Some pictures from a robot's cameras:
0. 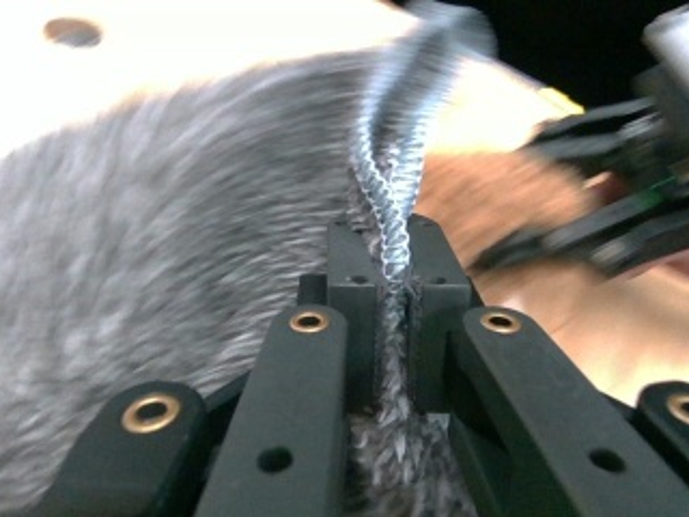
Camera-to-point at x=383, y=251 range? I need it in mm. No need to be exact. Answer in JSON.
{"estimate_mm": 99}

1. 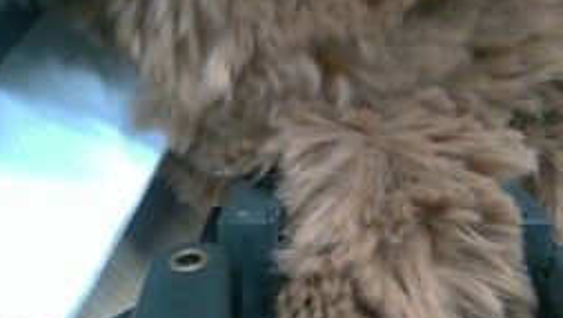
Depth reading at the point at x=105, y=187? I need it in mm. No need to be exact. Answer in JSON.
{"estimate_mm": 99}

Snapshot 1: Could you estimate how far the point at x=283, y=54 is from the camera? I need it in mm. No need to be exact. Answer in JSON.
{"estimate_mm": 76}

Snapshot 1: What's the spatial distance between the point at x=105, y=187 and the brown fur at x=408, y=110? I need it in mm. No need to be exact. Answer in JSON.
{"estimate_mm": 61}

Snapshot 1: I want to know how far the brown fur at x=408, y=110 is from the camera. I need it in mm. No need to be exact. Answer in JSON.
{"estimate_mm": 77}

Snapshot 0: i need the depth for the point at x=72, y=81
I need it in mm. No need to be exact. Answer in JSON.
{"estimate_mm": 340}

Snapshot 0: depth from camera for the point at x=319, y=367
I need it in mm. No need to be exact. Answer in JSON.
{"estimate_mm": 67}

